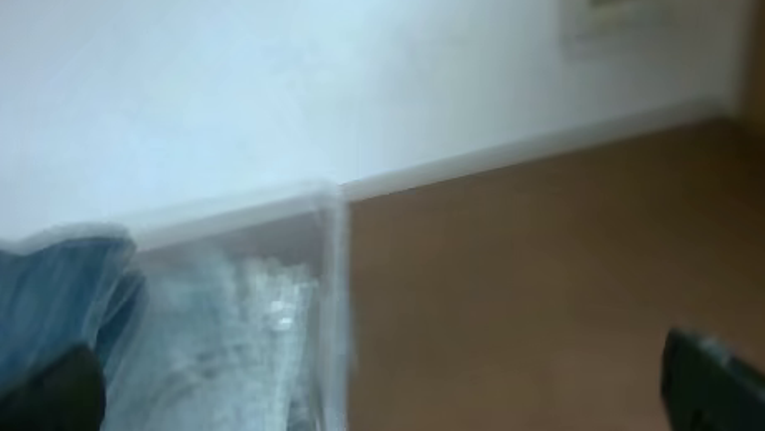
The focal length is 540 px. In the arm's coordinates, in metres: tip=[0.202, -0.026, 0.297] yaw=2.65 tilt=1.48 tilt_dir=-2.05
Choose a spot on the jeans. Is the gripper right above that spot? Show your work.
Jeans: at (14, 307)
Where the gripper would land: below the picture
Gap right in the picture ≈ -0.308 m
Gap up in the picture ≈ 0.245 m
Picture right, in the arm's axes = (cos(yaw), sin(yaw)) = (cos(2.65), sin(2.65)) = (-0.882, 0.472)
Picture up, in the arm's axes = (-sin(yaw), cos(yaw)) = (-0.472, -0.882)
Move = gap right × picture right + gap up × picture up = -0.308 × (-0.882, 0.472) + 0.245 × (-0.472, -0.882) = (0.156, -0.361) m
Target = tip + move = (0.202, -0.026) + (0.156, -0.361) = (0.358, -0.387) m
Distance to move = √(0.156² + (-0.361)²) = 0.393 m
Lined up (within 0.02 m)? 0.393 ≥ 0.02, so no
